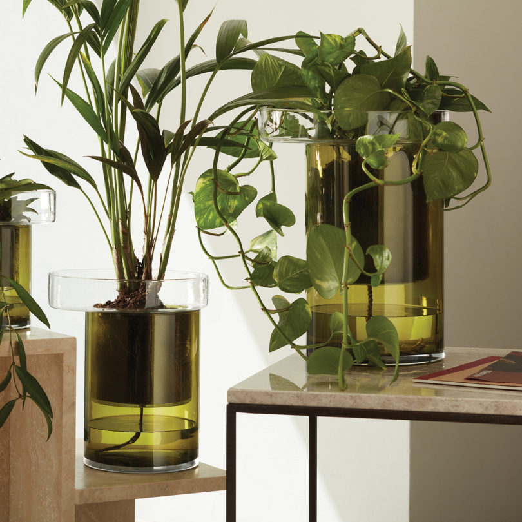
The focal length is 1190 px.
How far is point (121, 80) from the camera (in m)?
1.787
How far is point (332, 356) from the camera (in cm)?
136.3
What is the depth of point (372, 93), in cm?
136.0
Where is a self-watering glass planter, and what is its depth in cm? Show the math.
Pixel: (374, 226)
Endpoints: (325, 112), (424, 361)
Size in the image = sqrt((424 - 325)^2 + (361 - 112)^2) = 268 px
True size: about 32.3 cm
Depth = focal length * true size / size in the image = 1190 * 32.3 / 268 = 143.4 cm
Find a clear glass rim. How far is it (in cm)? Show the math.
Pixel: (332, 110)
Endpoints: (259, 109), (447, 111)
Size in the image = sqrt((447 - 259)^2 + (111 - 109)^2) = 188 px
True size: about 22.3 cm
Depth = focal length * true size / size in the image = 1190 * 22.3 / 188 = 141.2 cm
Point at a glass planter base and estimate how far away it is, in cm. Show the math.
Pixel: (141, 468)
Endpoints: (83, 462), (194, 467)
Size in the image = sqrt((194 - 83)^2 + (467 - 462)^2) = 111 px
True size: about 16.4 cm
Depth = focal length * true size / size in the image = 1190 * 16.4 / 111 = 175.8 cm
